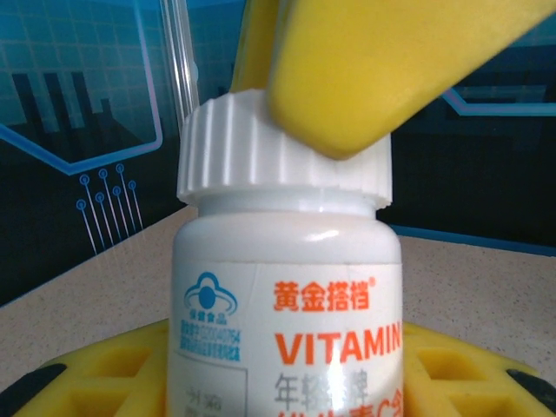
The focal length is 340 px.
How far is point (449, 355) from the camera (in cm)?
6.3
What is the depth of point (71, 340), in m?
0.39
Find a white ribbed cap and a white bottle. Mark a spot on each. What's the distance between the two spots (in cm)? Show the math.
White ribbed cap: at (234, 148), depth ≈ 5.0 cm
White bottle: at (287, 313), depth ≈ 4.5 cm
Gap in the image plane ≈ 2.4 cm
Depth gap = 5.0 - 4.5 = 0.5 cm
Straight-line distance = √(gap in the image plane² + depth gap²) = √(2.4² + 0.5²) = 2.5 cm
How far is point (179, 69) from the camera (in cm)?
71.0
